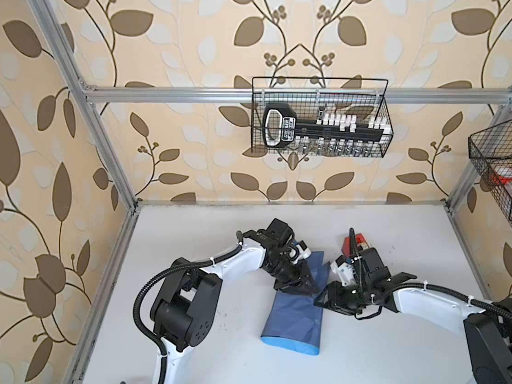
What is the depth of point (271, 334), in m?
0.848
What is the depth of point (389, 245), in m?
1.104
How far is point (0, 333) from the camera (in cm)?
68.0
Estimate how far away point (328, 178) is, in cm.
118.3
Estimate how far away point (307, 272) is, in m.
0.863
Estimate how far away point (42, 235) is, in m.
0.797
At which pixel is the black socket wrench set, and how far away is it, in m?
(331, 134), 0.847 m
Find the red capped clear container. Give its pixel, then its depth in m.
(503, 174), 0.821 m
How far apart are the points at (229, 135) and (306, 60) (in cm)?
30.8
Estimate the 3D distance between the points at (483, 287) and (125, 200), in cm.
124.3
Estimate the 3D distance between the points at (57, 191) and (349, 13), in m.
0.829
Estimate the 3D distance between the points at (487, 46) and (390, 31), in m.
0.257
